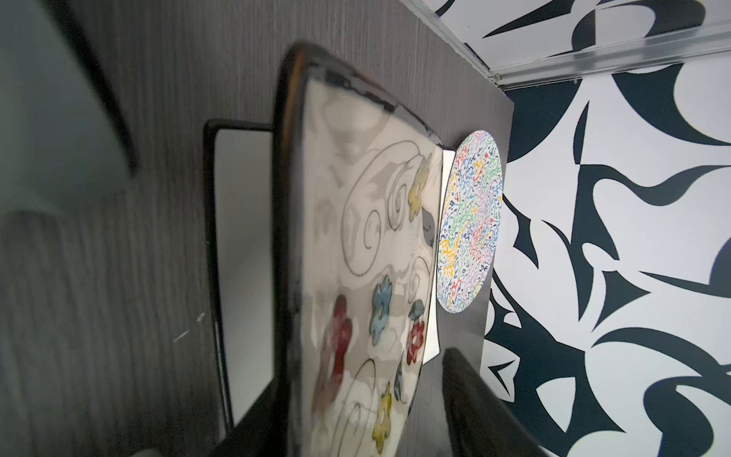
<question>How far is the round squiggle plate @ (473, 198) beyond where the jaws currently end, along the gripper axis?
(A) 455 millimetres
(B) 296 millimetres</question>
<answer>(B) 296 millimetres</answer>
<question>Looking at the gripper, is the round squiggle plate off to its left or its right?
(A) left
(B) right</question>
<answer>(B) right</answer>
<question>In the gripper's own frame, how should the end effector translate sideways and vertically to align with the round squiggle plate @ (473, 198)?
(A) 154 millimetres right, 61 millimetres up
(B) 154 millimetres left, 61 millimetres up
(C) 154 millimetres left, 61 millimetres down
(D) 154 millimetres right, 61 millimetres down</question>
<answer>(D) 154 millimetres right, 61 millimetres down</answer>
